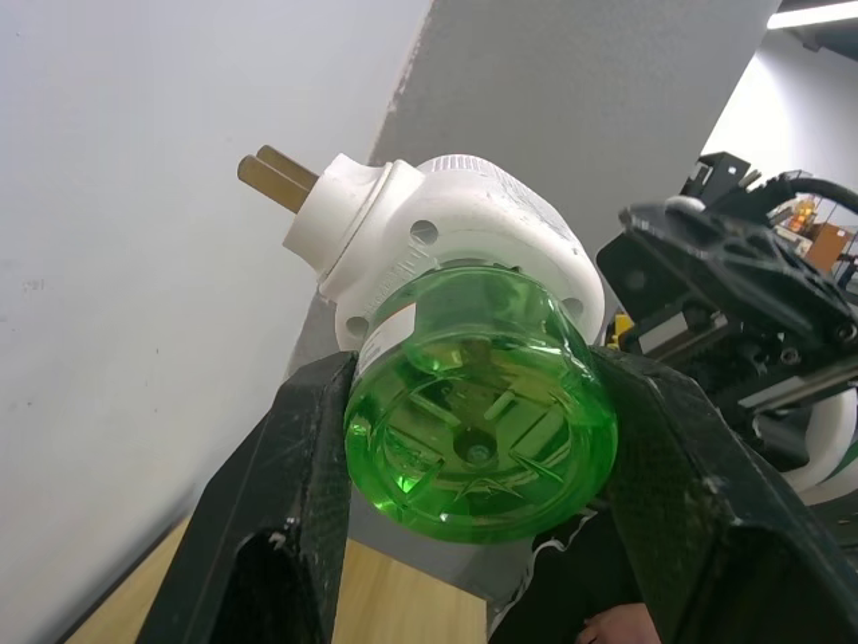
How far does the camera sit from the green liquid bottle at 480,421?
Roughly 0.083 m.

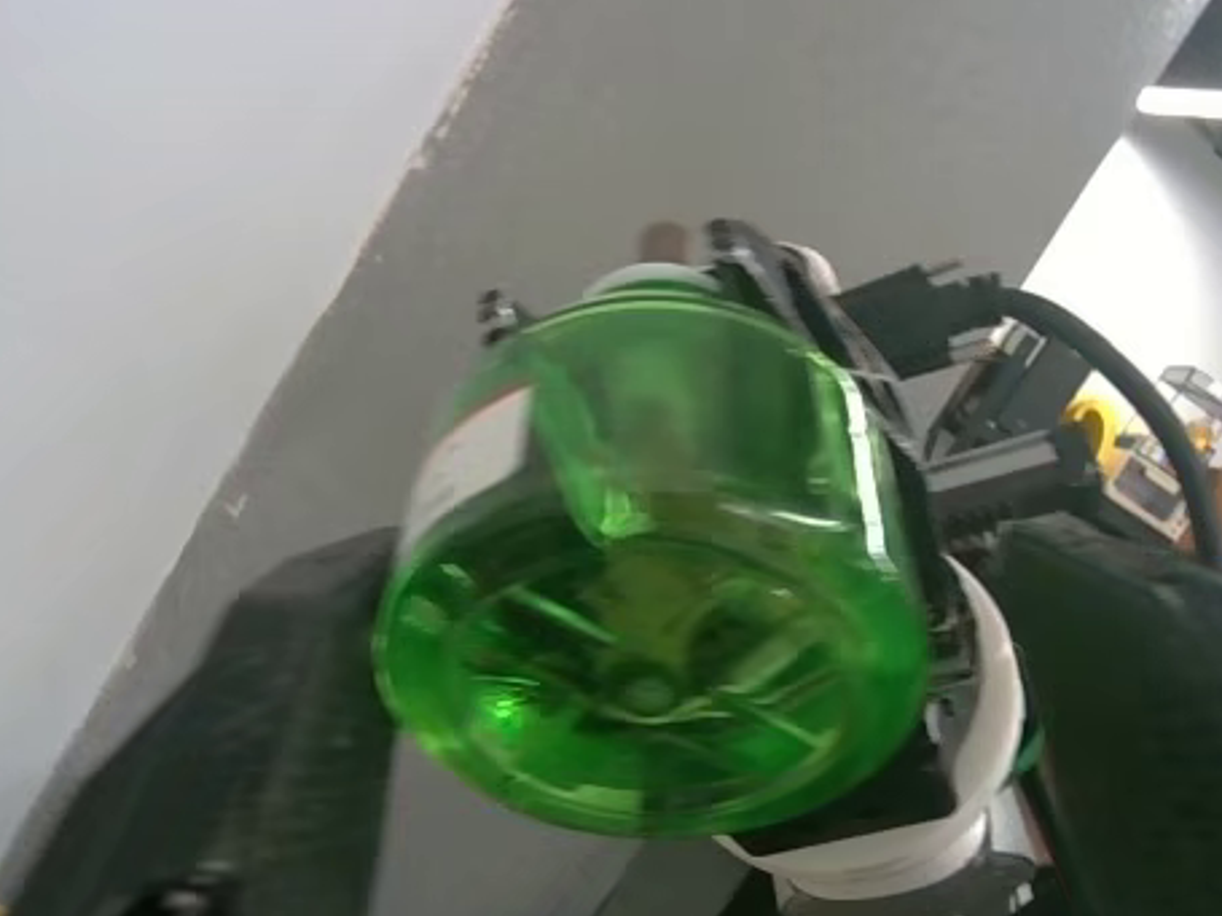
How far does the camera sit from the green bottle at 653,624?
Roughly 0.083 m.

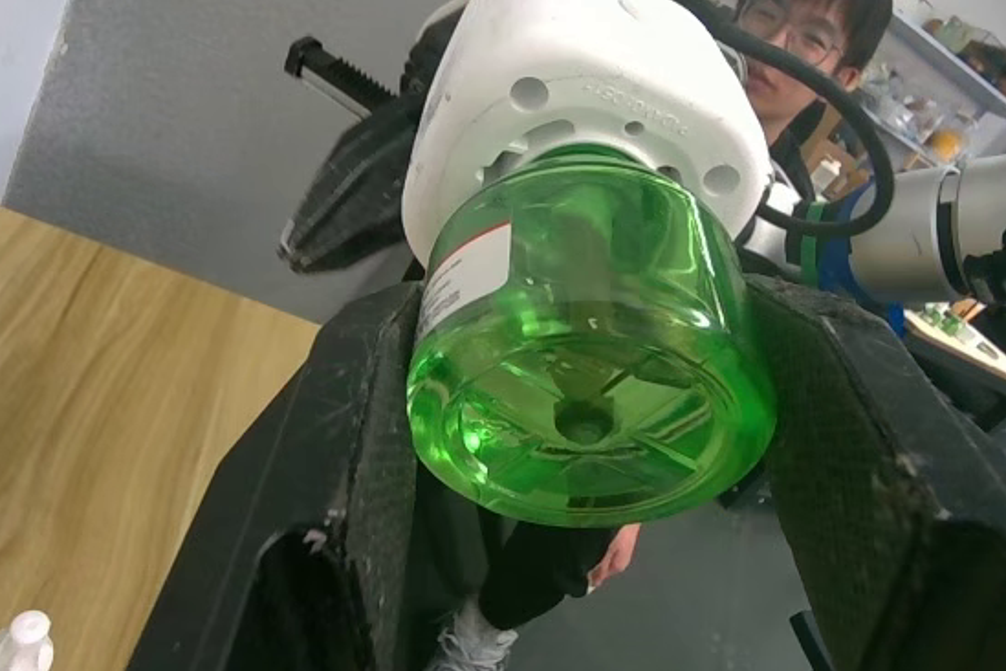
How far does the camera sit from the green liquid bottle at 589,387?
Roughly 0.083 m.

